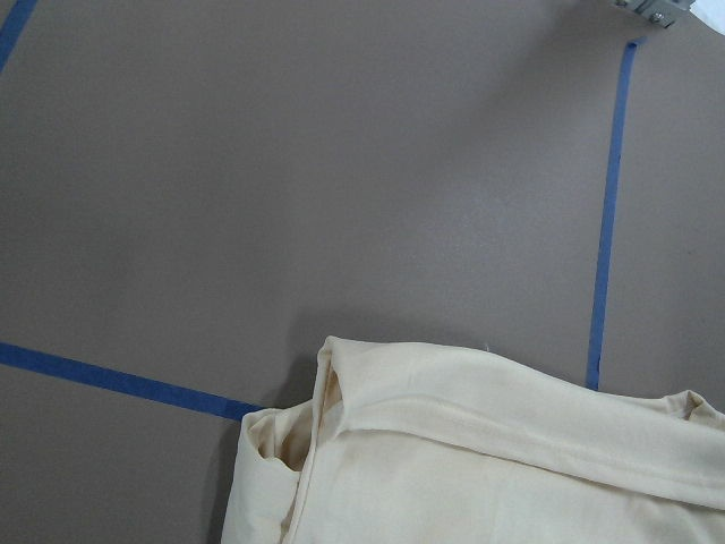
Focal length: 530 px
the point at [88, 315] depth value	27.4cm
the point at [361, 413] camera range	29.4cm
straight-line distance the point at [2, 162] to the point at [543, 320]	33.0cm
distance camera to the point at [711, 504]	34.3cm
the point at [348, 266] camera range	31.9cm
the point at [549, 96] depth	38.9cm
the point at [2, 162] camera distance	27.9cm
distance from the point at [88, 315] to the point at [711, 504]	39.9cm
